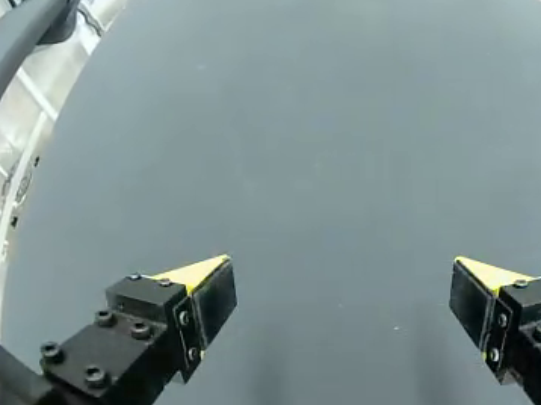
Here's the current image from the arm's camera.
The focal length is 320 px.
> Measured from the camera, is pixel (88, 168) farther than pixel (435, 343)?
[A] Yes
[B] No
A
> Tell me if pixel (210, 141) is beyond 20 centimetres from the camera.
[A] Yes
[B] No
A
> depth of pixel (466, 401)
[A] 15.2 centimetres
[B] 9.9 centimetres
A
